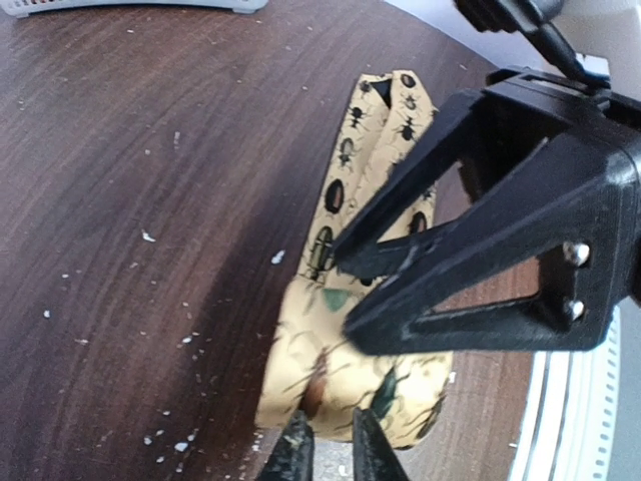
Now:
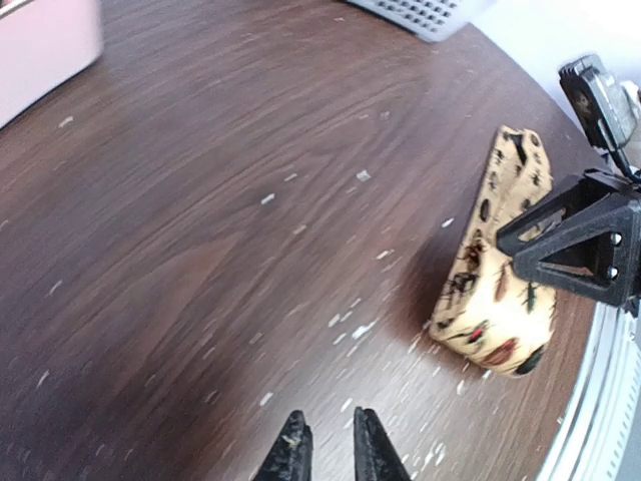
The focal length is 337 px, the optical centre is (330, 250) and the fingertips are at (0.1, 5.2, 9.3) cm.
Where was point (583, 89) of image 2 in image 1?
out of view
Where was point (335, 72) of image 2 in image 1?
[114, 106]
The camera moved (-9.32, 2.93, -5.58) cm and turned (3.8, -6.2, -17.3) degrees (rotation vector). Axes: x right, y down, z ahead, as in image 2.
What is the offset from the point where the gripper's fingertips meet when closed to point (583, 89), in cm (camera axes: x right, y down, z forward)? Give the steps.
Match in image 1: out of view, so can't triangulate
Depth ≈ 13.6 cm
Right of the camera ≈ 14.1 cm
Down from the camera ≈ -8.9 cm
From the fingertips = (right, down, depth) − fingertips = (14.1, -8.9, 13.6) − (0.1, 5.2, 9.3) = (14.0, -14.1, 4.3) cm
Would closing now pinch that exact spot? no
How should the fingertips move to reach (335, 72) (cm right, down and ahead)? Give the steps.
Match in image 1: (114, 106)
Lens distortion: too large to triangulate
Depth ≈ 25.1 cm
Right of the camera ≈ 0.4 cm
Down from the camera ≈ -14.6 cm
From the fingertips = (right, down, depth) − fingertips = (0.4, -14.6, 25.1) − (0.1, 5.2, 9.3) = (0.3, -19.8, 15.8) cm
Would closing now pinch that exact spot? no
